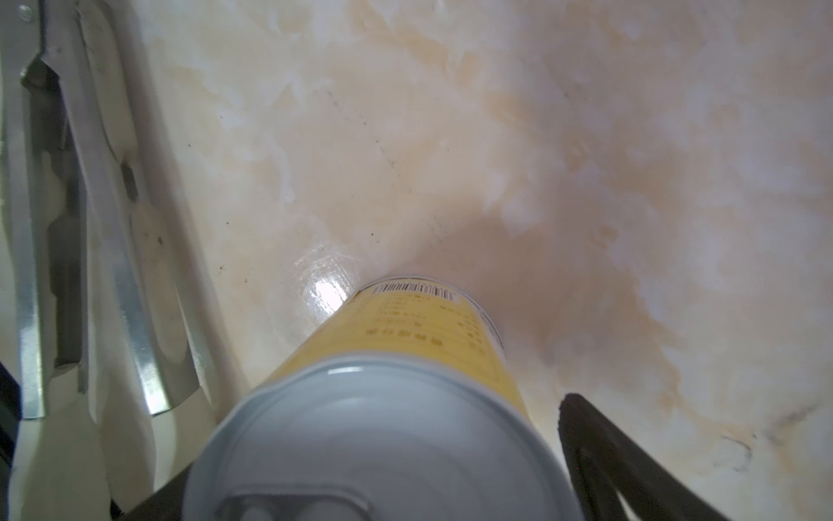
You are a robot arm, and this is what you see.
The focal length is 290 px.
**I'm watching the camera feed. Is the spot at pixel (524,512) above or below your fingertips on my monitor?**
Below.

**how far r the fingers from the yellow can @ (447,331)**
5cm.

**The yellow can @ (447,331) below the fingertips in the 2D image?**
No.

